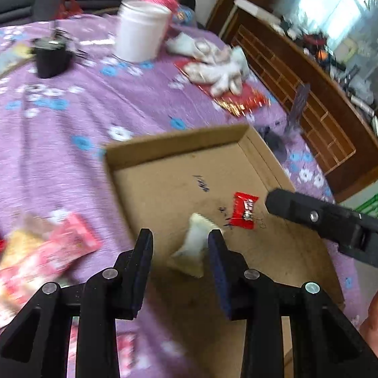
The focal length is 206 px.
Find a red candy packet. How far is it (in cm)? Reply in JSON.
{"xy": [245, 211], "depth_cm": 22.1}
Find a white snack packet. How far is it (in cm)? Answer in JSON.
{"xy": [193, 248], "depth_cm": 17.8}
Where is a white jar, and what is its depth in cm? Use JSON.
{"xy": [140, 30], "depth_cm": 26.3}
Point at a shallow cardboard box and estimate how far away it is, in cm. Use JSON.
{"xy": [176, 146], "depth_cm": 23.0}
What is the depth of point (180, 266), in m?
0.175
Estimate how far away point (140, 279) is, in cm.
8.0
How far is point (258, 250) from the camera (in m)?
0.218
